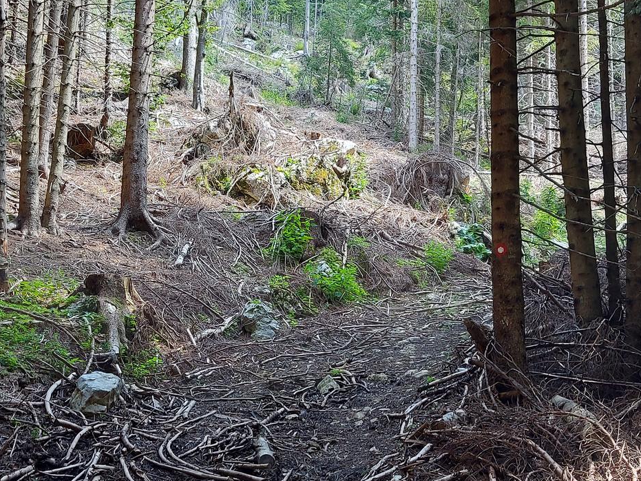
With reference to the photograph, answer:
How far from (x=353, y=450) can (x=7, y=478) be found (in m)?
2.26

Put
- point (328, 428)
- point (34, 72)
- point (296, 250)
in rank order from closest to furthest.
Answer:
point (328, 428)
point (34, 72)
point (296, 250)

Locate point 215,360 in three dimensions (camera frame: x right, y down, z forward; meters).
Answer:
(-1.19, 1.36, 6.06)

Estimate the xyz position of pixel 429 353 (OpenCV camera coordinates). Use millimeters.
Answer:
(1232, 1275, 6008)

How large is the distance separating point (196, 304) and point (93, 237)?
2394 mm

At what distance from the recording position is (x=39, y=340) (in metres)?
4.77

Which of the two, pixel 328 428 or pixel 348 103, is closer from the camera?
pixel 328 428

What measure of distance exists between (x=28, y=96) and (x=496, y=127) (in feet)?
21.9

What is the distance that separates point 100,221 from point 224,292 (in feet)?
9.68

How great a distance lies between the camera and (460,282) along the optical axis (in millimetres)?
10018

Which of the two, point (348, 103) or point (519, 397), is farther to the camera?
point (348, 103)

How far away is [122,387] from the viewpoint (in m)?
4.69

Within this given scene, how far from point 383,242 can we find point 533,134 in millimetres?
18032

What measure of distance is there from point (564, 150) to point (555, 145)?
20890 millimetres

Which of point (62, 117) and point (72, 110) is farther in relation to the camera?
point (72, 110)

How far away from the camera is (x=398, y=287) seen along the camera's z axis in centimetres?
936

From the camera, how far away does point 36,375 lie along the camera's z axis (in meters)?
4.41

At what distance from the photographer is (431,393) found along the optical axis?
457cm

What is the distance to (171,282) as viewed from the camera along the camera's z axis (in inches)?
290

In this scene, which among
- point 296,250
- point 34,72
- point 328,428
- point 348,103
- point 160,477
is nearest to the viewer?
point 160,477

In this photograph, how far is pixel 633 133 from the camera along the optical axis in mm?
4390

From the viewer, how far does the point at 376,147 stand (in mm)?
18186

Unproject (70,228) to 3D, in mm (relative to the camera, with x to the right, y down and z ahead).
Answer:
(-4065, -196, 8641)
